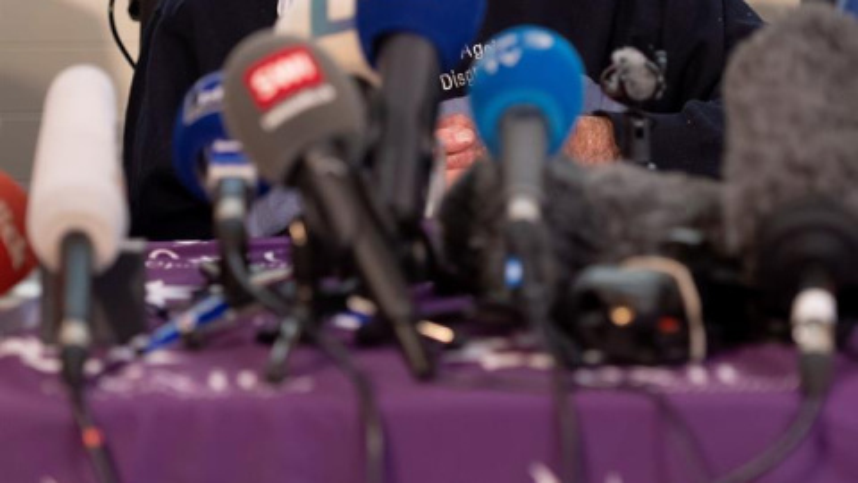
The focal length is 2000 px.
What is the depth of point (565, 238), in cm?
136.2
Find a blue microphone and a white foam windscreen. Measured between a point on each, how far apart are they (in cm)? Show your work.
Blue microphone: at (526, 108), depth ~ 137.2 cm
White foam windscreen: at (77, 169), depth ~ 135.2 cm
Difference in the image plane ~ 30.7 cm
Depth difference = 137.2 - 135.2 = 2.0 cm
Straight-line distance = sqrt(difference in the image plane**2 + depth difference**2) = sqrt(30.7**2 + 2.0**2) = 30.8 cm
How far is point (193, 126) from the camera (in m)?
1.509
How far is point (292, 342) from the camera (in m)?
1.335
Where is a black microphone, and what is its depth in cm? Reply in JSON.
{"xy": [317, 161], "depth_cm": 127.5}
